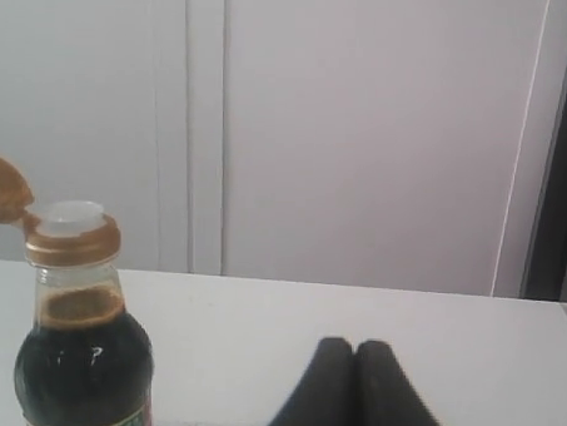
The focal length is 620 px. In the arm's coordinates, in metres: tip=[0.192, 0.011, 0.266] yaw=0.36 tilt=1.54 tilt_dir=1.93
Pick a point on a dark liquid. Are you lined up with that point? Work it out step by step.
Dark liquid: pixel (84, 361)
Where the gripper would land, going straight down: below the picture
Error right in the picture ≈ -0.126 m
Error up in the picture ≈ 0.156 m
Picture right, in the arm's axes = (cos(yaw), sin(yaw)) = (cos(0.36), sin(0.36)) = (0.936, 0.352)
Picture up, in the arm's axes = (-sin(yaw), cos(yaw)) = (-0.352, 0.936)
Move = error right × picture right + error up × picture up = -0.126 × (0.936, 0.352) + 0.156 × (-0.352, 0.936) = (-0.173, 0.102) m
New position = tip + move = (0.192, 0.011) + (-0.173, 0.102) = (0.019, 0.113) m
Distance to move = √((-0.173)² + 0.102²) = 0.201 m
Lined up (within 0.02 m)? 0.201 ≥ 0.02, so no
